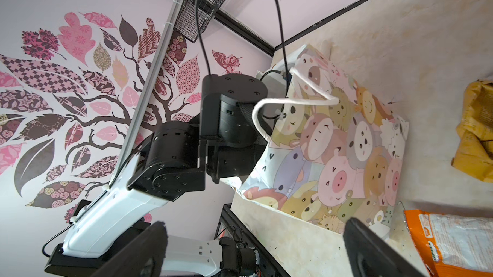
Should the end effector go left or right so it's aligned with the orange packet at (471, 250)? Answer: Pretty sure it's right.
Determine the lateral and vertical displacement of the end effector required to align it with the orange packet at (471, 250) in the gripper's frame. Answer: It's 10.1in to the right and 5.3in down in the gripper's frame.
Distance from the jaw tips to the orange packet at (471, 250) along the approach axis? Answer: Approximately 2.6in.
